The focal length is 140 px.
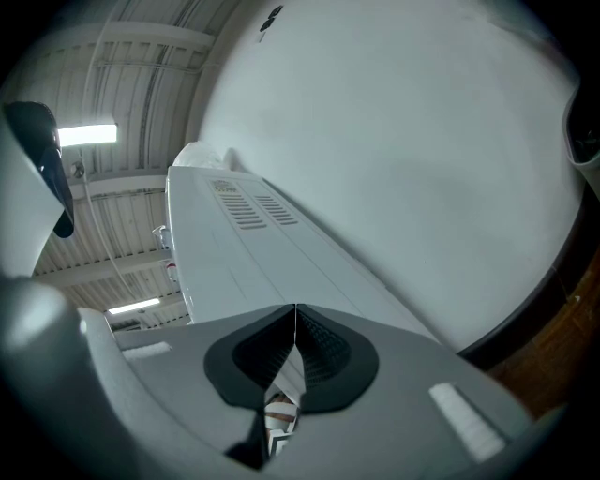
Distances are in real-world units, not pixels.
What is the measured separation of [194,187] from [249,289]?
0.746ft

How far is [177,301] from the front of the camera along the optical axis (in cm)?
274.1

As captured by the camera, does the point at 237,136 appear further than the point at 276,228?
Yes

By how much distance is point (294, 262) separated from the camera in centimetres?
18.1

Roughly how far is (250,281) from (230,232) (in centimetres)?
7.8

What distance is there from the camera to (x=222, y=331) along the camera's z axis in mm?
62

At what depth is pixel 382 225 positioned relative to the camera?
0.795 ft

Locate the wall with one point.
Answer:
(422, 142)

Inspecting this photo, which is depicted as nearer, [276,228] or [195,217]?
[195,217]

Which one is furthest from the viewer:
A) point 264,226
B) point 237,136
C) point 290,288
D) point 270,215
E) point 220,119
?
point 220,119

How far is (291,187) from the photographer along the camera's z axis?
0.38m

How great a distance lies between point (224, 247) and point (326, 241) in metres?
0.17

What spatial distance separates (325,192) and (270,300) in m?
0.26

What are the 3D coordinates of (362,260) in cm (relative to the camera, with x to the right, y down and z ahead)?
(12.8, 4.7, 27.5)

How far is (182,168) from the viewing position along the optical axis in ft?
0.86

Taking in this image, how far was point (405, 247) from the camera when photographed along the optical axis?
21.8 cm

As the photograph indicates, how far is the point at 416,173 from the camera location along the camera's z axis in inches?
7.41

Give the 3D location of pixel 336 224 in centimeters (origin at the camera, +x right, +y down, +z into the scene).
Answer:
(8.0, -2.8, 30.6)
